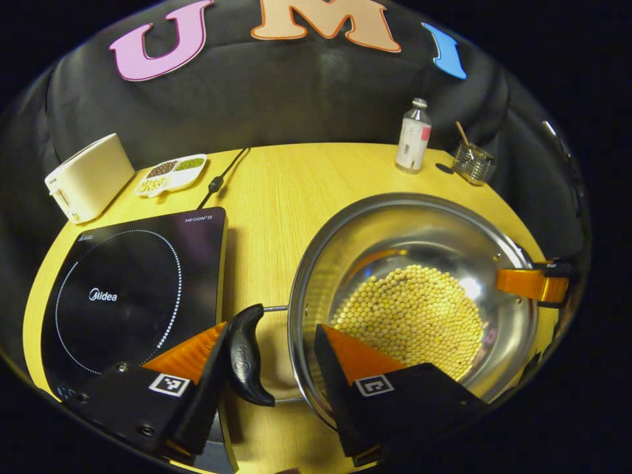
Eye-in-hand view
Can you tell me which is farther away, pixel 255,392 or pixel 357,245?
Pixel 357,245
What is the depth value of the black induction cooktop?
12.8 cm
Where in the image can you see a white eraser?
This image doesn't seem to have a white eraser in it.
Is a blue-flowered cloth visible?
No
